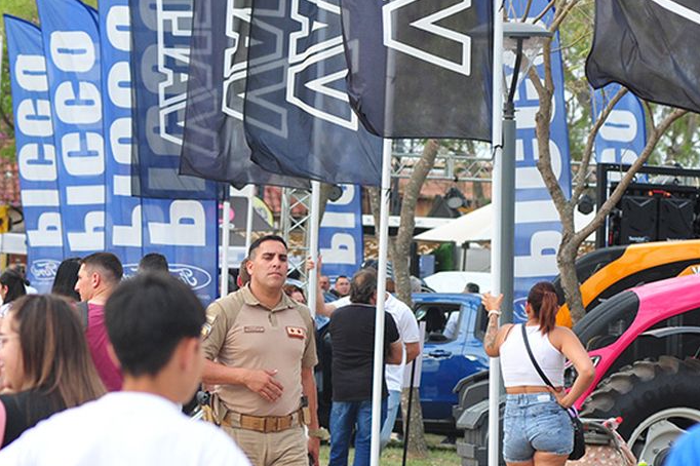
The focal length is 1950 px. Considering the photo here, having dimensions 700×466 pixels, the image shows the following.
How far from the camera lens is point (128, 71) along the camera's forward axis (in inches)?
804

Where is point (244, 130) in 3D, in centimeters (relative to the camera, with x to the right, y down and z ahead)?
(-77, -75, 1438)

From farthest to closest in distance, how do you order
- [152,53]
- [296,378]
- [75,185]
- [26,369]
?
[75,185]
[152,53]
[296,378]
[26,369]

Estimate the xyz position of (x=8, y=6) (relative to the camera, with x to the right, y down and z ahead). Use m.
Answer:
(-6.95, -4.61, 39.62)

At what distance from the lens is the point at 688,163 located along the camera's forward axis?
39.9 meters

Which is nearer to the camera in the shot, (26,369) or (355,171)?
(26,369)

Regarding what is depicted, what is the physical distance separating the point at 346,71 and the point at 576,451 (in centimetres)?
325

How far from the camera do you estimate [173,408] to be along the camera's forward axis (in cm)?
364

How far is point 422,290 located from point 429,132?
1403cm

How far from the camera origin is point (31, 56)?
2355 cm

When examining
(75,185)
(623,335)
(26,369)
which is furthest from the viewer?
(75,185)

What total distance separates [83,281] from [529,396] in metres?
3.13

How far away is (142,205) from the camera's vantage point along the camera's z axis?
19925mm

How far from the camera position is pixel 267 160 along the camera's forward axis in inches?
541

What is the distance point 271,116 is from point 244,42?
6.57 feet

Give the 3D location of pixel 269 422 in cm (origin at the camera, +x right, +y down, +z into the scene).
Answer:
(-39, 91, 936)

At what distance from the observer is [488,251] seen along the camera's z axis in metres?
41.5

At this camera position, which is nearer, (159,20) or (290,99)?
(290,99)

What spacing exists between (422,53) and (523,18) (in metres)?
6.18

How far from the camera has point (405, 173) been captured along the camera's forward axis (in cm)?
2386

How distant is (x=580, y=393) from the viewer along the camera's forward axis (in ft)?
36.4

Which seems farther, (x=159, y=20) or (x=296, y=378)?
(x=159, y=20)

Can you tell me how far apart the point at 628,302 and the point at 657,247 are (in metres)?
3.53
